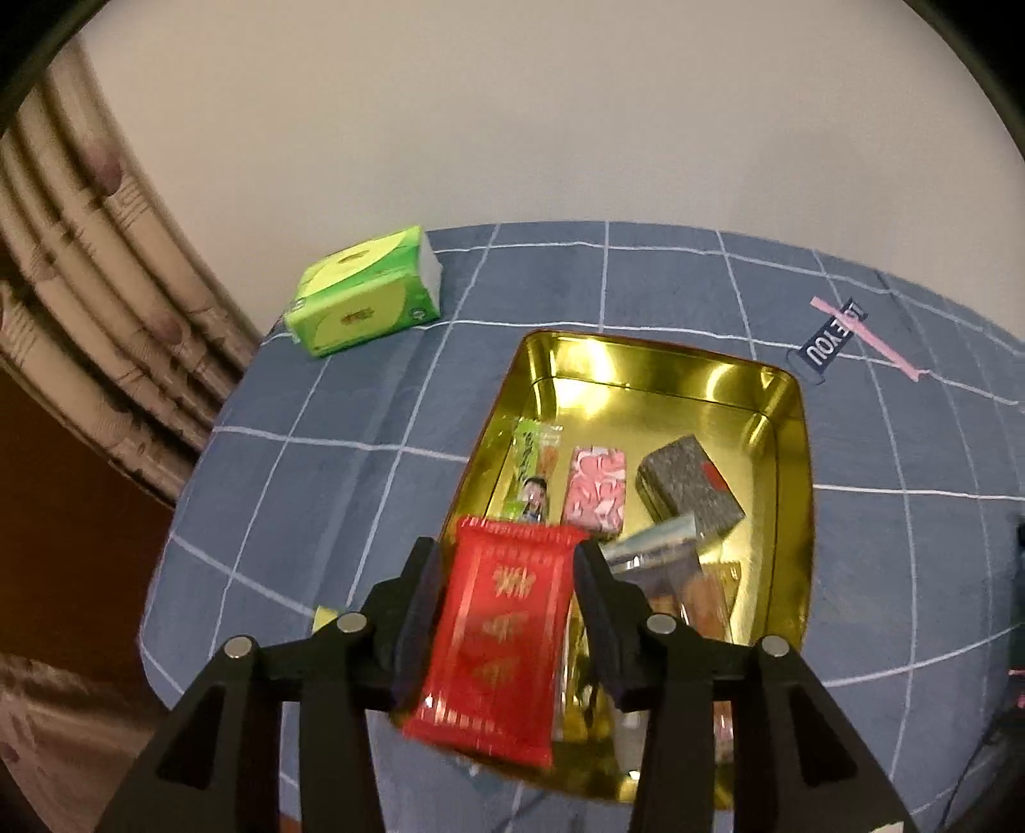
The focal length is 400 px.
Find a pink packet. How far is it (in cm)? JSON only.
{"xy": [596, 491], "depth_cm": 20.2}
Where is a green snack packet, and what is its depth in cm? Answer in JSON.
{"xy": [535, 464], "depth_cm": 22.9}
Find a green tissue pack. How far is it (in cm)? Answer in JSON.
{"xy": [366, 298], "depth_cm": 30.1}
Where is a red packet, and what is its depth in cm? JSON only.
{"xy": [503, 632], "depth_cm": 14.7}
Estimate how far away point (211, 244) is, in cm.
50.5
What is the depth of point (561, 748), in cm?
14.9
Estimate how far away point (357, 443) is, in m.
0.282
